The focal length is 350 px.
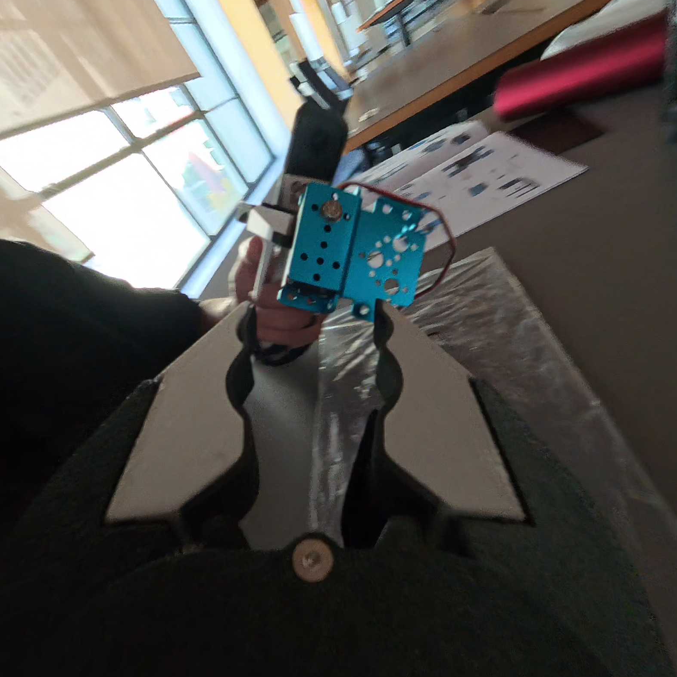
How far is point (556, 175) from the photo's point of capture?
365 millimetres

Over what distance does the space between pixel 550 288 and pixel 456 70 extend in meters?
0.957

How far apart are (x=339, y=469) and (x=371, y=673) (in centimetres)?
20.4

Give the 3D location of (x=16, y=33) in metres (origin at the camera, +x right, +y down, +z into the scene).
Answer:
(-1.625, -1.531, 1.639)

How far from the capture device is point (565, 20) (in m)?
0.814

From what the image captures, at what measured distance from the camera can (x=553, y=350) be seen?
22.9 cm

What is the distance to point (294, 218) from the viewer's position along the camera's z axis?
17.8 cm

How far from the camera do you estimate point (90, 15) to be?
2.090 m

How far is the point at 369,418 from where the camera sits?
0.252 metres

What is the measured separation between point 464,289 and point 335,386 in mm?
141

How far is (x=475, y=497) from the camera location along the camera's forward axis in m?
0.066

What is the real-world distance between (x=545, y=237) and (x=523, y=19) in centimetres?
103.3

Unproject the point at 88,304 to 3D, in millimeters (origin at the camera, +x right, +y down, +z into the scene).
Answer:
(-248, -33, 326)

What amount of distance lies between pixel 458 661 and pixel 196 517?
0.046m

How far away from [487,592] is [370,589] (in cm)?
1.6

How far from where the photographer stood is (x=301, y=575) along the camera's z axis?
0.050 meters

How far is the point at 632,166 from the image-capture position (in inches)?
12.62

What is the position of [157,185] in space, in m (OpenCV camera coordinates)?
(-1.391, -1.167, 2.567)
